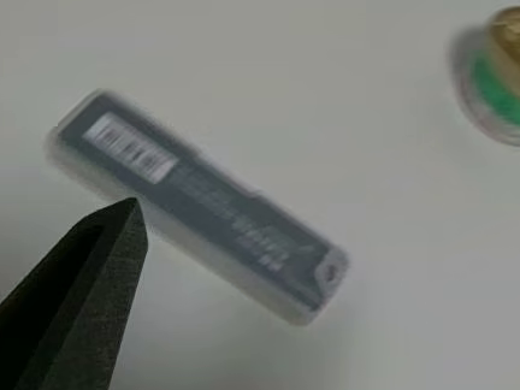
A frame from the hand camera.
**Question:** what is distance of the case to the camera
(in cm) Reply in plain English.
**Answer:** That's 31.0 centimetres.

**Question:** How big is the case along its longest side? (in cm) Reply in plain English.
**Answer:** Approximately 12.7 centimetres.

**Question:** 2 centimetres: is the case wider than that?
**Answer:** Yes

